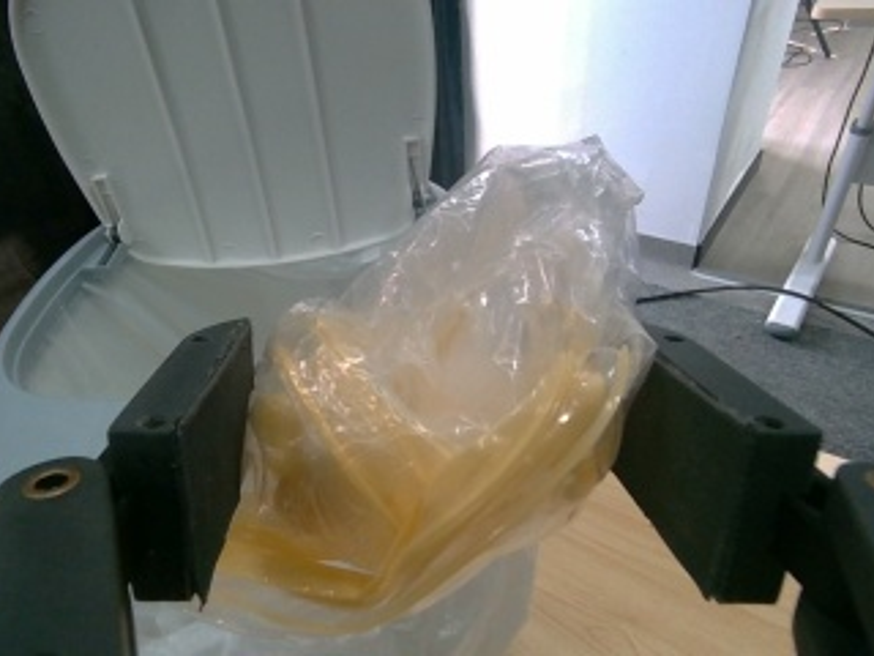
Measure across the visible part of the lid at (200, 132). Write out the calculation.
True span ~ 16.3 cm
Endpoints: (50, 132), (430, 132)
Span in pixels = 430 - 50 = 380 px
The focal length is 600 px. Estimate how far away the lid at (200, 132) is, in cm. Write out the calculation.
Depth = focal length * true span / span in pixels = 600 * 16.3 / 380 = 25.7 cm
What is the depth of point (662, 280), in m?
1.68
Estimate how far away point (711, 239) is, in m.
1.79
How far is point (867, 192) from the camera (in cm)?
191.9
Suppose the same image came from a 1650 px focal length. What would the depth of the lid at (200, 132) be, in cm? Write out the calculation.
Depth = focal length * true span / span in pixels = 1650 * 16.3 / 380 = 70.8 cm
